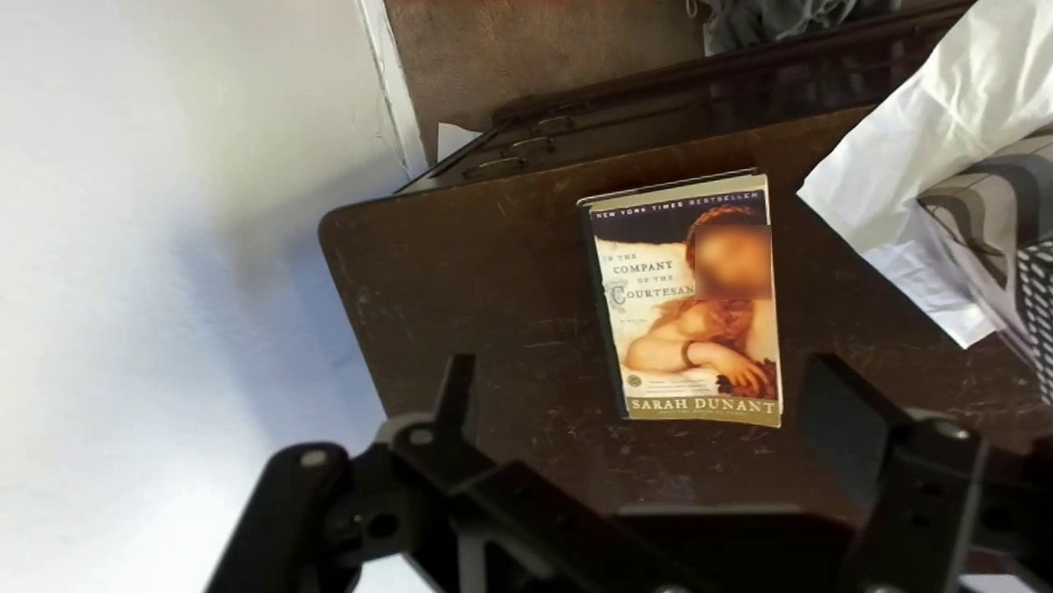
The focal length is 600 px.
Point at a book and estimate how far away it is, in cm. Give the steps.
Location: (678, 244)
Edges: (598, 313), (774, 297)
Apparent size = sqrt((774 - 598)^2 + (313 - 297)^2) = 177 px
True size: about 15.0 cm
Depth = focal length * true size / apparent size = 600 * 15.0 / 177 = 50.8 cm
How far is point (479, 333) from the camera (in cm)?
61.5
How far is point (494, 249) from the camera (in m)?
0.571
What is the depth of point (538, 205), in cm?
54.1
